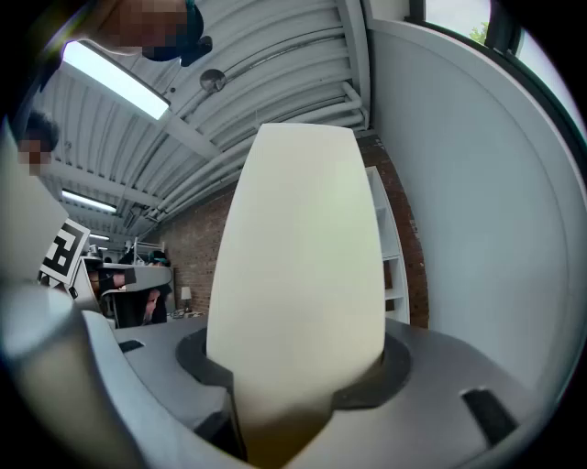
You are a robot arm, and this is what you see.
How far away from the viewer does the panel at column 303, row 274 sit?

0.063 m.

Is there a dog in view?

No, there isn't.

Tell me the distance from the viewpoint to point column 304, row 221.

0.072 m.

Is it point column 264, row 241 or point column 193, row 286 that's farther from the camera?

Point column 193, row 286.

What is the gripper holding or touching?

It isn't clearly holding anything; the pale, tapered piece in the middle may be part of the gripper itself.

Checking: how far is point column 215, row 199 from my camera right now?

1.915 m.

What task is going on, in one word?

Unclear

